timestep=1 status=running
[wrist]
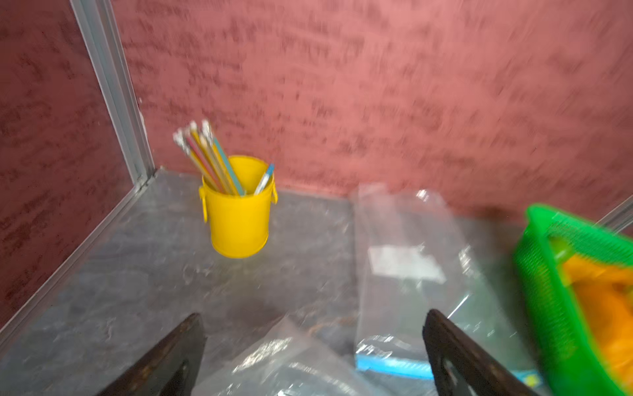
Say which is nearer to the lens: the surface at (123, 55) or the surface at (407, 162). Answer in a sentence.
In the comparison between the surface at (123, 55) and the surface at (407, 162), the closer to the camera is the surface at (123, 55).
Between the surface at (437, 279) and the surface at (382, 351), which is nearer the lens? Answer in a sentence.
Comparing how far the surface at (382, 351) and the surface at (437, 279) are from the camera, the nearer is the surface at (382, 351).
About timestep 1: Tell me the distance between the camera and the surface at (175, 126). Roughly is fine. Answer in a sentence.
Along the camera's viewing axis, the surface at (175, 126) is 0.44 m out.
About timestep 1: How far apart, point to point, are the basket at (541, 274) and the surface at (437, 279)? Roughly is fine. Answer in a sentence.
Taking depth into account, the basket at (541, 274) and the surface at (437, 279) are 0.16 m apart.
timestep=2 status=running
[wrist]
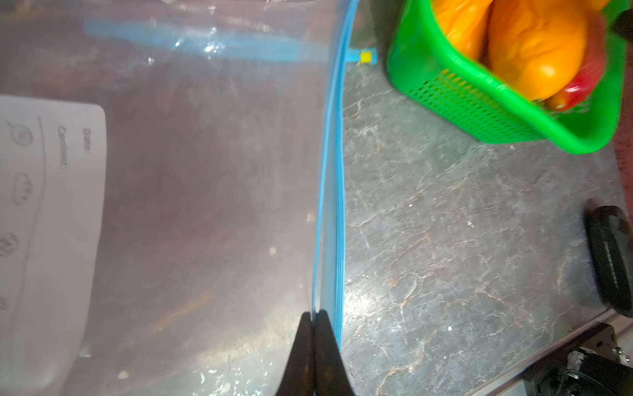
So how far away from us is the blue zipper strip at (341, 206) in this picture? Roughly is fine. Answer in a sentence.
The depth of the blue zipper strip at (341, 206) is 0.24 m.
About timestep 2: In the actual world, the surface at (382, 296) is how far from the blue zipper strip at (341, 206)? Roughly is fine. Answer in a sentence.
The surface at (382, 296) and the blue zipper strip at (341, 206) are 0.10 m apart.
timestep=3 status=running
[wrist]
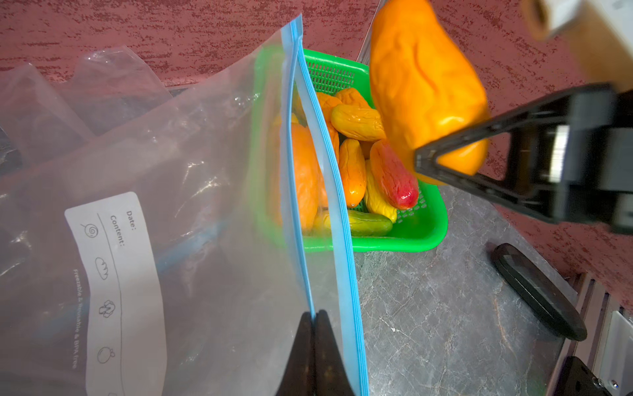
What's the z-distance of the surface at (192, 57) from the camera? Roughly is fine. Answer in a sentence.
The distance between the lens and the surface at (192, 57) is 0.42 m.
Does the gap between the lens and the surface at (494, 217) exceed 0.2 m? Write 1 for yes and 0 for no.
1
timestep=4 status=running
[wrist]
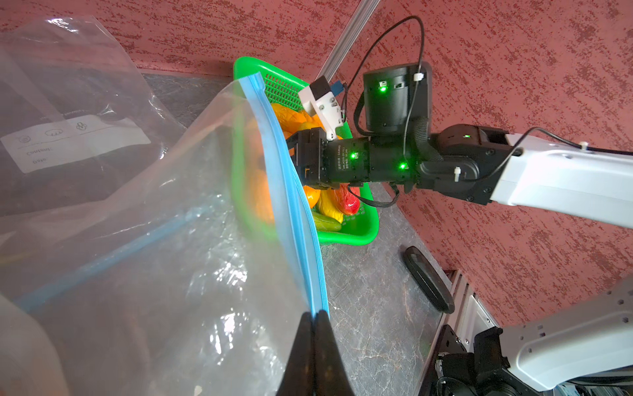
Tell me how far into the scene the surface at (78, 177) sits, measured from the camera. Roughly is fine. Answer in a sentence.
As far as I can tell, the surface at (78, 177) is 0.28 m from the camera.
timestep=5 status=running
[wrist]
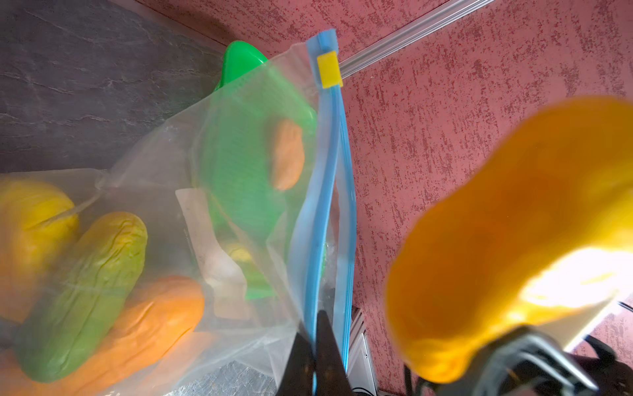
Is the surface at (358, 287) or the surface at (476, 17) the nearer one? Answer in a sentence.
Between the surface at (476, 17) and the surface at (358, 287), the nearer to the camera turns out to be the surface at (476, 17).
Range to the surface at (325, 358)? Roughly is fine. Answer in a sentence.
The surface at (325, 358) lies at roughly 0.07 m from the camera.
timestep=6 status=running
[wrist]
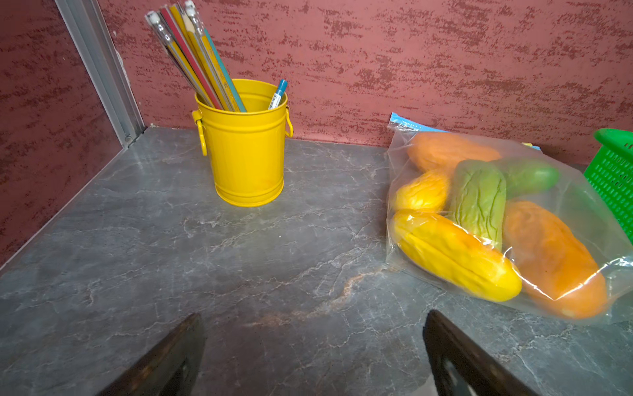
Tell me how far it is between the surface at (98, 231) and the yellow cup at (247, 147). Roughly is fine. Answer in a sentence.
A straight line from the surface at (98, 231) to the yellow cup at (247, 147) would be 0.18 m long.
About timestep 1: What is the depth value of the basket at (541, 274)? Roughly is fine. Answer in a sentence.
The basket at (541, 274) has a depth from the camera of 0.37 m.
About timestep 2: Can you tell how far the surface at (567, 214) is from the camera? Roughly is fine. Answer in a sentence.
The picture puts the surface at (567, 214) at a depth of 0.35 m.
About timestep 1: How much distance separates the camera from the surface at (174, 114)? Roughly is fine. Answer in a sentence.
Seen from the camera, the surface at (174, 114) lies at a depth of 0.42 m.
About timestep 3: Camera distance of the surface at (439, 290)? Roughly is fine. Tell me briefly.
The camera depth at the surface at (439, 290) is 0.35 m.
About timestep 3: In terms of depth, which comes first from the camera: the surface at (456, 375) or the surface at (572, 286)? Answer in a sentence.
Comparing how far the surface at (456, 375) and the surface at (572, 286) are from the camera, the nearer is the surface at (456, 375).
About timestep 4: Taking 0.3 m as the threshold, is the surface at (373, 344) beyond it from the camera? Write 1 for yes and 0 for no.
1
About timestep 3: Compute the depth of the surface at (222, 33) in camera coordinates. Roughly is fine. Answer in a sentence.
The range from the camera to the surface at (222, 33) is 0.42 m.
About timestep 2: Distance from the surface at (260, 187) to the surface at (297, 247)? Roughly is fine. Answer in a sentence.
The straight-line distance between the surface at (297, 247) and the surface at (260, 187) is 0.07 m.
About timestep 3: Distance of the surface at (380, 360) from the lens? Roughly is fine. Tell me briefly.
The camera depth at the surface at (380, 360) is 0.28 m.
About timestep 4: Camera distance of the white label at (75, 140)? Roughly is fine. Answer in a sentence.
The camera depth at the white label at (75, 140) is 0.29 m.
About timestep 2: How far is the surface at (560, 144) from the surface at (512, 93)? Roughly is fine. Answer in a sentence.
The distance of the surface at (560, 144) from the surface at (512, 93) is about 0.08 m.
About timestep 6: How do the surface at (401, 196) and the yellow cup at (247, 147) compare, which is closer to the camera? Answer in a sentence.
Measured from the camera, the closer of the surface at (401, 196) and the yellow cup at (247, 147) is the yellow cup at (247, 147).
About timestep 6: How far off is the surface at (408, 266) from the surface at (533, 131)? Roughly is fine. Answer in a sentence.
Going straight from the surface at (533, 131) to the surface at (408, 266) covers 0.47 m.
